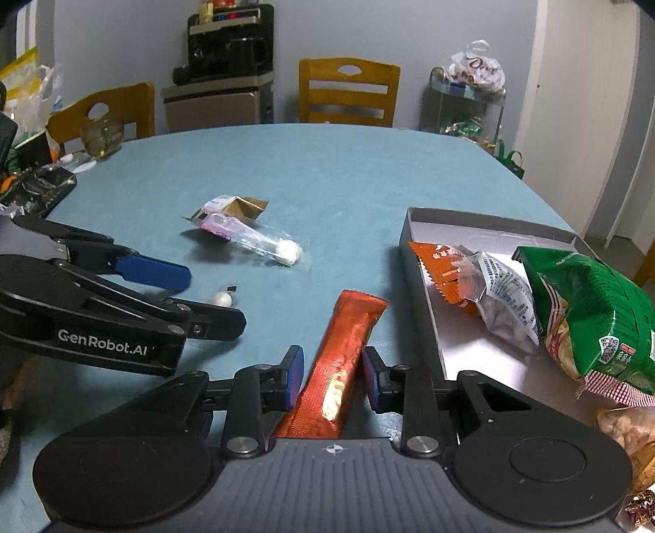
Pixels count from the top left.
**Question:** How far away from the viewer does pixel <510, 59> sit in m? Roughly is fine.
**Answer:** approx. 1.05 meters

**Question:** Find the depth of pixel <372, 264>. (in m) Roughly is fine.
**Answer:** approx. 0.24 meters

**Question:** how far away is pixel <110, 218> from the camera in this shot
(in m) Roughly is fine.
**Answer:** approx. 0.30 meters

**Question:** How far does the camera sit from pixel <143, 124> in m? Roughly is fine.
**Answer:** approx. 0.57 meters

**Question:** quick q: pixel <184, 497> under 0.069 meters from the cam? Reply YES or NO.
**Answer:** YES

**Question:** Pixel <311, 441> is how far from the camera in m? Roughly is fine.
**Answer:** approx. 0.06 meters

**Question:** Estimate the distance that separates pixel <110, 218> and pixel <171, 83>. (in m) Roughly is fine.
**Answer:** approx. 1.35 meters

